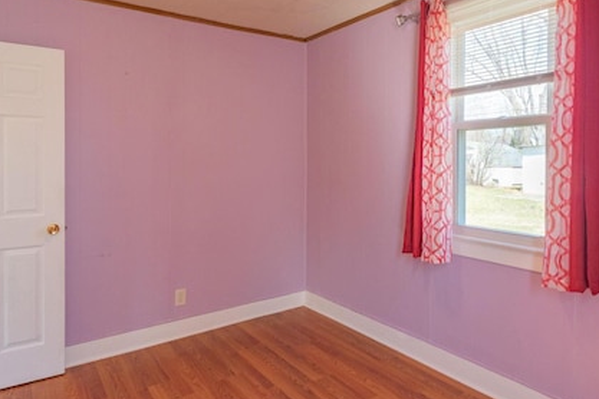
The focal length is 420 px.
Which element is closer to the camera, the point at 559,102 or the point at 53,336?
the point at 559,102

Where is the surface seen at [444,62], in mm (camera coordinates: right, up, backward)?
(894, 846, -2457)

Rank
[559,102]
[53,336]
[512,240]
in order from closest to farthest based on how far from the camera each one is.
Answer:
[559,102]
[512,240]
[53,336]

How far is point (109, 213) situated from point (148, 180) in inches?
13.6

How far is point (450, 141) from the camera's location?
251 centimetres

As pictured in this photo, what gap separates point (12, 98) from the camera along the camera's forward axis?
100 inches

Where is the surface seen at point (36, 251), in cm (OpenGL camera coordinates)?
(-161, -31, -270)

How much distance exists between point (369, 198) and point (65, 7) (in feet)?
8.24

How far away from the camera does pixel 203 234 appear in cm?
344

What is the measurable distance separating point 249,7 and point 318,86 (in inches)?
38.4

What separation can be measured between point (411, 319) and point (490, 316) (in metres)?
0.62

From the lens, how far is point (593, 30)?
71.3 inches

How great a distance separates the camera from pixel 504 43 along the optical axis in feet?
7.42

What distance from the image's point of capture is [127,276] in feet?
10.3

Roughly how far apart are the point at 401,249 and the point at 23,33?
286 cm

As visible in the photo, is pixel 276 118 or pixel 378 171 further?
pixel 276 118

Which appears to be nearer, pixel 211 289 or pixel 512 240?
pixel 512 240

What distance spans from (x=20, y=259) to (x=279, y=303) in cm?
201

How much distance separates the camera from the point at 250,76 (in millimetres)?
3535

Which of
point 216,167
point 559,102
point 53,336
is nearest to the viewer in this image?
point 559,102

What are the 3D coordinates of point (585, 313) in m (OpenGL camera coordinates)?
(1.40, -0.55, -2.03)

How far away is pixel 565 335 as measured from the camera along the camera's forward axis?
83.2 inches

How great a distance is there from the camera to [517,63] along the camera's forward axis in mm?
2211
